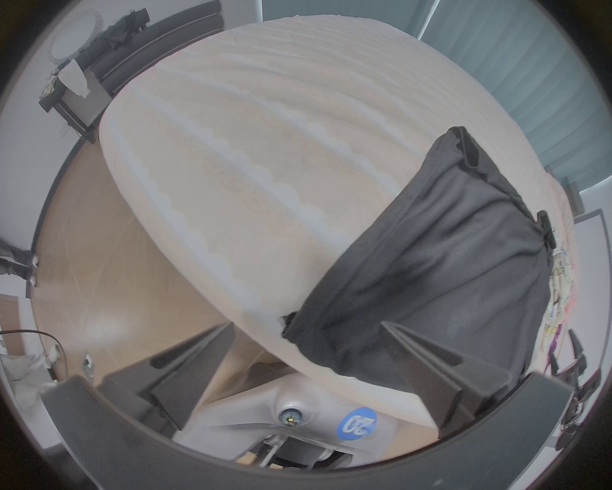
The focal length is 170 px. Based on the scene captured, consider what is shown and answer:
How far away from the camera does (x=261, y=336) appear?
0.373 ft

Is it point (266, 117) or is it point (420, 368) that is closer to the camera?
point (420, 368)

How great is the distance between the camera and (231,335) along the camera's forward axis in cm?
9.1

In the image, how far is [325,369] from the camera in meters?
0.109

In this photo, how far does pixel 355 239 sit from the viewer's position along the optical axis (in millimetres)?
129

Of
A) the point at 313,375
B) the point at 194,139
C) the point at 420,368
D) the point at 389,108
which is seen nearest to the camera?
the point at 420,368

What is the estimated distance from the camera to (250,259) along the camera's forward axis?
0.120m

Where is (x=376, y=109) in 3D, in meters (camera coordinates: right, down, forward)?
(0.090, -0.172, 0.163)

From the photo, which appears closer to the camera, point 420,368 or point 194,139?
point 420,368

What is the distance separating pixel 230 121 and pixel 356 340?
0.781ft

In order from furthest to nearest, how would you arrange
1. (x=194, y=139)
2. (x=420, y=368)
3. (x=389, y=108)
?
1. (x=389, y=108)
2. (x=194, y=139)
3. (x=420, y=368)

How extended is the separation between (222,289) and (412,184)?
0.196 metres

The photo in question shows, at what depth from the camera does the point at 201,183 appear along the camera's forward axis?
12.7cm

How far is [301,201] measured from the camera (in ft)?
0.430

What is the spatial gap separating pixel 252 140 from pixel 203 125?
69 millimetres

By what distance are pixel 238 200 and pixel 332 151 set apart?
3.87 inches

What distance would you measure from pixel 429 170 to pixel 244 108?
218 mm

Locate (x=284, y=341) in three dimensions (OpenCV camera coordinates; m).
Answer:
(-0.016, 0.072, 0.112)

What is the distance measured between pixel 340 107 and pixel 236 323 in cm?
24.7

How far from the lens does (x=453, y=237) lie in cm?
13.1

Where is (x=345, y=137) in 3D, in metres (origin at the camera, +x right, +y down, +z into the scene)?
(0.040, -0.111, 0.149)

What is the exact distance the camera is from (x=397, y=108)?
170 millimetres

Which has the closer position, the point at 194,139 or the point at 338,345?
the point at 338,345
